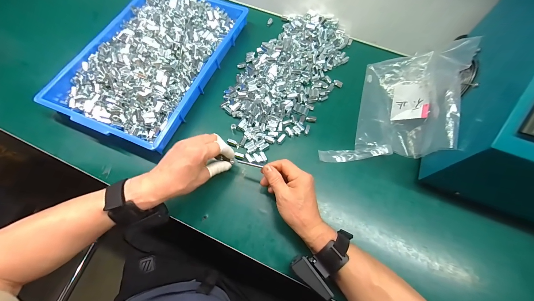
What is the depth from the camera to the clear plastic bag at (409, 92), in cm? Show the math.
Edge pixels: (319, 158), (481, 37)
Real span parallel to the image plane ≈ 38.1 cm
Apparent span = √((481 − 319)² + (158 − 37)²) = 202 px
Focal length ≈ 220 px
Depth = focal length × real span ÷ apparent span = 220 × 38.1 ÷ 202 = 41.5 cm
